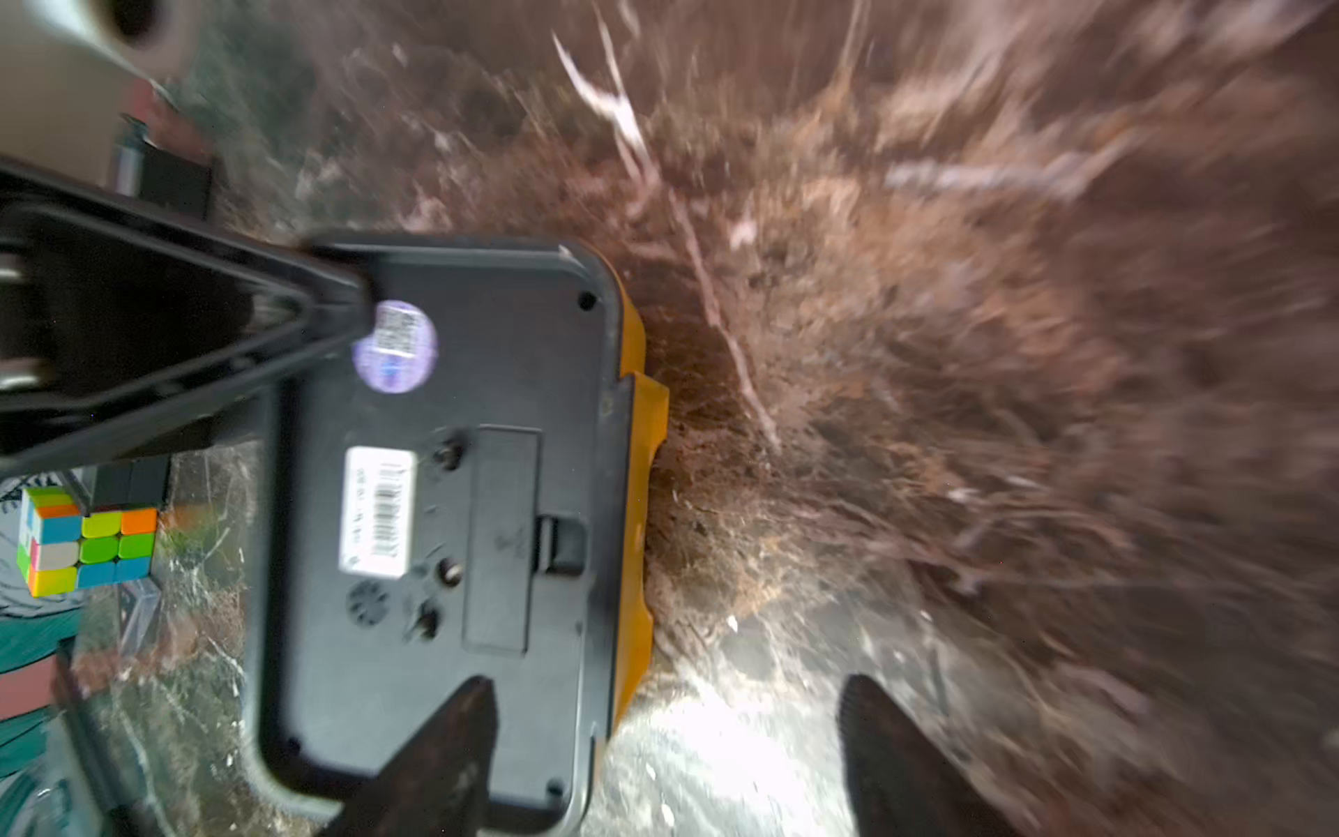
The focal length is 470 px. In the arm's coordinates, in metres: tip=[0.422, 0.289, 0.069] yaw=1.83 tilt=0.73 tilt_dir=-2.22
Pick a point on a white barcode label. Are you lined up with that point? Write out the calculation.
White barcode label: pixel (379, 472)
Spot straight below the gripper: (748, 627)
Gap right in the picture ≈ -0.081 m
Gap up in the picture ≈ 0.042 m
Picture right, in the arm's axes = (cos(yaw), sin(yaw)) = (cos(1.83), sin(1.83)) = (-0.256, 0.967)
Picture up, in the arm's axes = (-sin(yaw), cos(yaw)) = (-0.967, -0.256)
Move = gap right · picture right + gap up · picture up = -0.081 · (-0.256, 0.967) + 0.042 · (-0.967, -0.256) = (-0.020, -0.089) m
Goal = tip + move = (0.422, 0.289) + (-0.020, -0.089) = (0.402, 0.200) m
Distance to move = √((-0.020)² + (-0.089)²) = 0.091 m
Lined up (within 0.02 m)? 0.091 ≥ 0.02, so no
